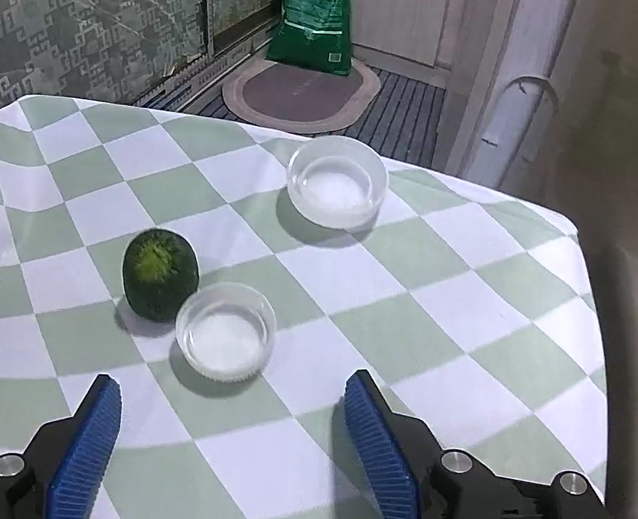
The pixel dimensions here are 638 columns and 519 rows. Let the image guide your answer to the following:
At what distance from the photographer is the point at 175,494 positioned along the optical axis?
0.305 feet

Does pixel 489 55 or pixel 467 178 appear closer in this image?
pixel 489 55

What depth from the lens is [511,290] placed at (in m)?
0.155

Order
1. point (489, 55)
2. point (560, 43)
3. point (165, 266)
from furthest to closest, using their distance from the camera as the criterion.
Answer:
point (489, 55) → point (560, 43) → point (165, 266)

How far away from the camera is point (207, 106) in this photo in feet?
3.413

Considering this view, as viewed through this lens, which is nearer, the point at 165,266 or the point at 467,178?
the point at 165,266

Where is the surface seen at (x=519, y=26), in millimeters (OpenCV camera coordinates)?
(229, -244, 376)

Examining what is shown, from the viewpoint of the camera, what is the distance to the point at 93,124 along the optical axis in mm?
190

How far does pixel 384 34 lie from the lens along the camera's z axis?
1252 millimetres

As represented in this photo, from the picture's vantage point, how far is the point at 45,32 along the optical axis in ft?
1.634

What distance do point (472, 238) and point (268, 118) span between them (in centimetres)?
94.9

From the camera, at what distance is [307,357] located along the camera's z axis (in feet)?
0.437

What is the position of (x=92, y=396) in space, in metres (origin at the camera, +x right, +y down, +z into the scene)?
(-0.056, 0.035, 0.093)

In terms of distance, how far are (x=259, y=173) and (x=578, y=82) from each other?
295 mm

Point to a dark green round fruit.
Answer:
(159, 275)

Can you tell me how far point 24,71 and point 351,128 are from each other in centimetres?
77.4

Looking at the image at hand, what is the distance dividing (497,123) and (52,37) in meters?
0.655

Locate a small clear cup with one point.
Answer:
(226, 331)

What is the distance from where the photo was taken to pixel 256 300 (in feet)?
0.472

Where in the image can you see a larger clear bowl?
(337, 180)
